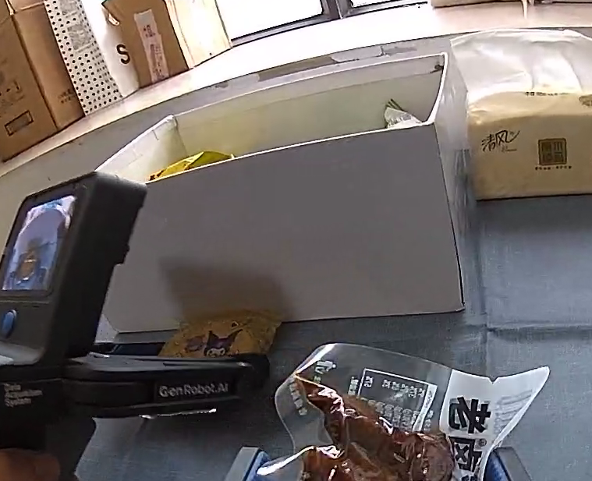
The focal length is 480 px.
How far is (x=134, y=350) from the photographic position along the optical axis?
353 millimetres

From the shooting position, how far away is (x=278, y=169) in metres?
0.259

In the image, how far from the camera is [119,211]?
0.646ft

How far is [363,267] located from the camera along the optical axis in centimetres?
27.8

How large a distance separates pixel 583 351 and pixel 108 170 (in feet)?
1.281

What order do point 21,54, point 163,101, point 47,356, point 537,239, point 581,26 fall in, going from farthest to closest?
1. point 21,54
2. point 163,101
3. point 581,26
4. point 537,239
5. point 47,356

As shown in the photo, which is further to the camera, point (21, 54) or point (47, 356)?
point (21, 54)

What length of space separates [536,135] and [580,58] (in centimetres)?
7.9

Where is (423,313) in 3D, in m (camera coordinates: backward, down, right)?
(-0.285, 0.044, 0.078)

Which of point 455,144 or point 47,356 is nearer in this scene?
point 47,356

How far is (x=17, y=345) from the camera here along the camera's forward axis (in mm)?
173

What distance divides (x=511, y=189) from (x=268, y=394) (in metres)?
0.254

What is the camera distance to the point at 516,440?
0.617 feet

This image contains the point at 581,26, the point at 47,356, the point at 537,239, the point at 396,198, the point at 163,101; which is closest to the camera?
the point at 47,356

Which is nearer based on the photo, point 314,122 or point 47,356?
point 47,356

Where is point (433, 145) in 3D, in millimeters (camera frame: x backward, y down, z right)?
(-228, -49, 66)

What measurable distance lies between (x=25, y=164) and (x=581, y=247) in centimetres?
77.4

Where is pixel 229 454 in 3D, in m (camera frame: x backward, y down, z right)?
(-0.238, 0.113, -0.039)

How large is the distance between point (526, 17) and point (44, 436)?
23.26 inches

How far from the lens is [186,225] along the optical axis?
29.8 centimetres

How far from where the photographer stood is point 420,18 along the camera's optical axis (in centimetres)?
62.8

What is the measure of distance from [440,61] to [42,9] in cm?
84.1

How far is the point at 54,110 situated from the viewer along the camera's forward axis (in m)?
0.867
